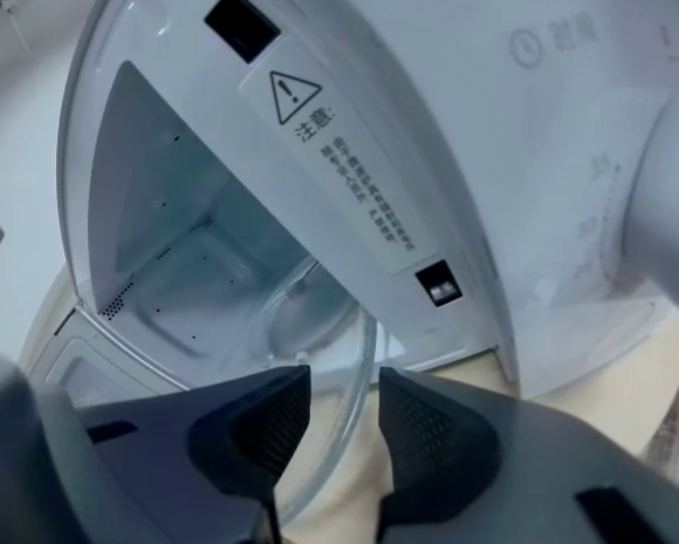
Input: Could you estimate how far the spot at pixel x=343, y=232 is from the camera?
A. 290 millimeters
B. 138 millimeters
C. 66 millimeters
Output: C.
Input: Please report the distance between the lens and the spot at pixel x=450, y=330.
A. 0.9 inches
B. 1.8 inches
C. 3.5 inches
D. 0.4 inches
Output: C.
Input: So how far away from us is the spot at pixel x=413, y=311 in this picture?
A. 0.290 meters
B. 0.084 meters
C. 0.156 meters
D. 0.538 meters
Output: B.
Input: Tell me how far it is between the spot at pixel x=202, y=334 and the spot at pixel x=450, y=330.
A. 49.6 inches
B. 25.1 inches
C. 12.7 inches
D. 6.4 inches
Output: C.
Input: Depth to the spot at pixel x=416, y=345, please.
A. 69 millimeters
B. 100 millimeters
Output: B.
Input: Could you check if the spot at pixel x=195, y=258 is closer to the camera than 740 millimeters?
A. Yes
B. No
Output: A.
